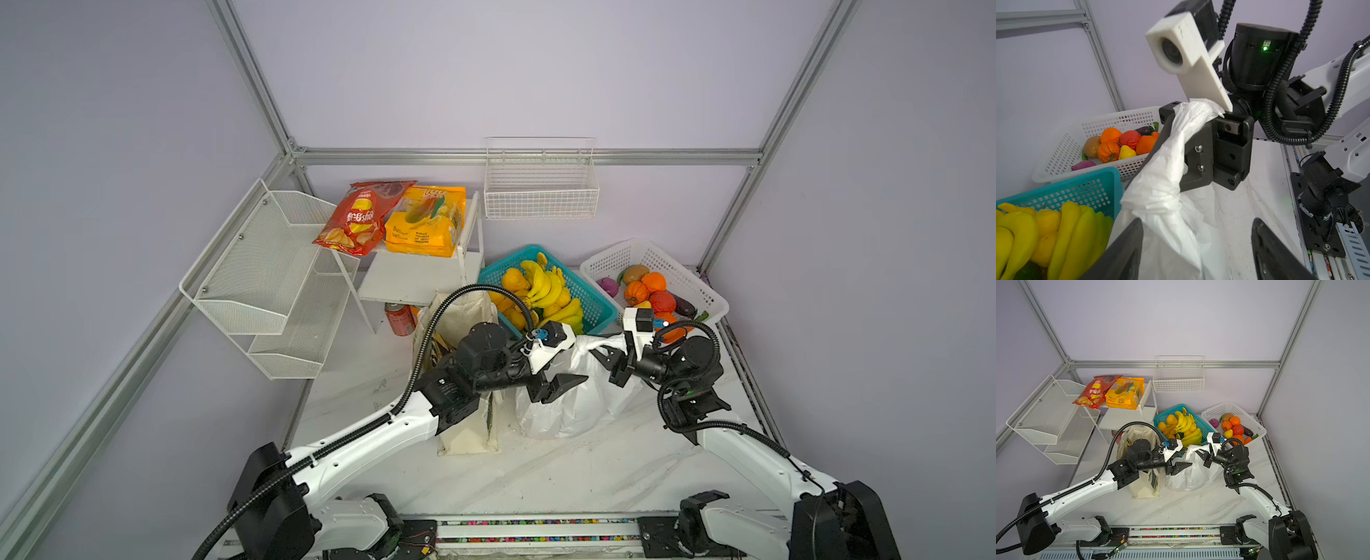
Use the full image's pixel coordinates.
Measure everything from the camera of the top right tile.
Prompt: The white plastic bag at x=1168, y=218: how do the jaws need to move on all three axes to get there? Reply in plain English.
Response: 1.8cm to the left, 0.4cm up and 0.4cm forward, gripper frame.

